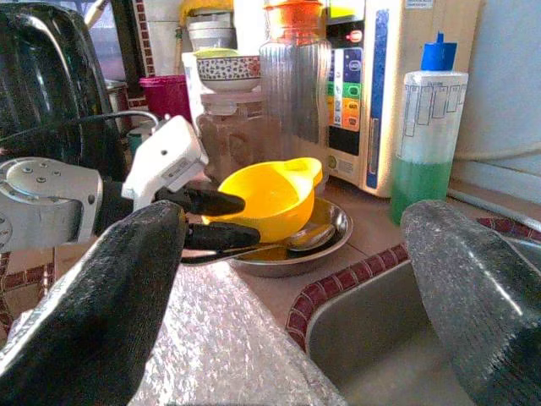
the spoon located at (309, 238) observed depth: 13.7 in
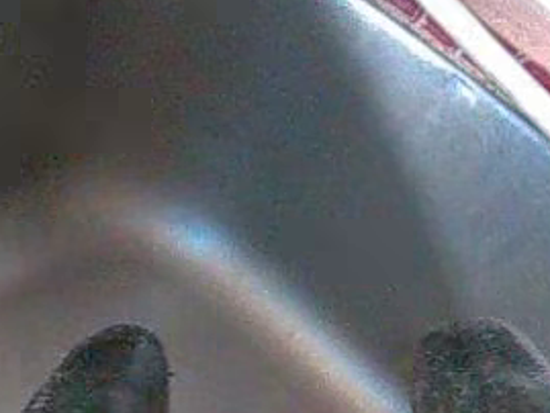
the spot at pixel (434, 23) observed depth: 12.1 in
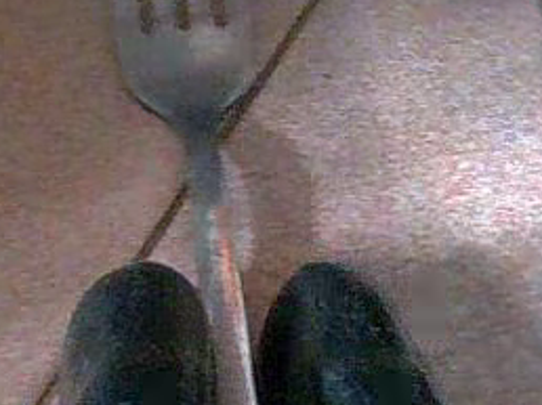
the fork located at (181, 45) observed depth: 5.5 in
